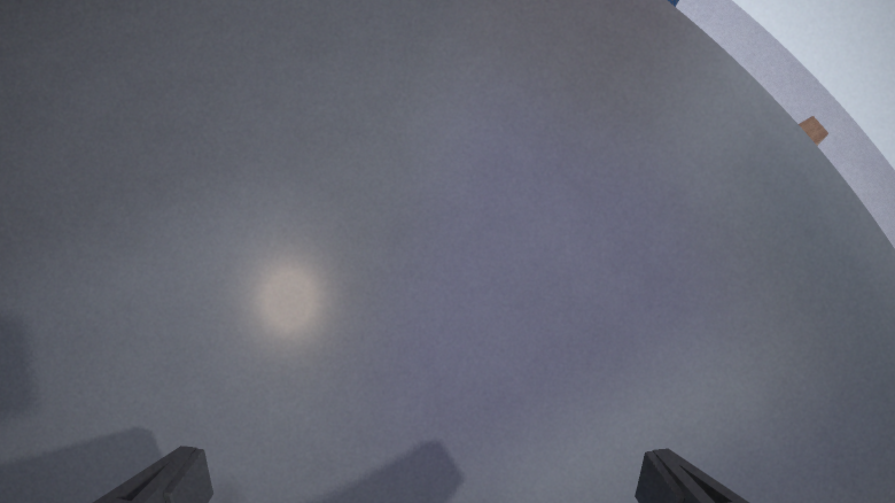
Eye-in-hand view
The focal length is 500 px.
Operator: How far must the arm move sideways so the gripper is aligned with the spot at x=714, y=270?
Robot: right by 15.0 cm
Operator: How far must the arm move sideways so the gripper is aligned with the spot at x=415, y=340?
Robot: left by 0.3 cm
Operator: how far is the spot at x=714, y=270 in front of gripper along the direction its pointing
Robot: approximately 13.2 cm
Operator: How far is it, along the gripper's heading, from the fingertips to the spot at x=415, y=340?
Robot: approximately 7.1 cm
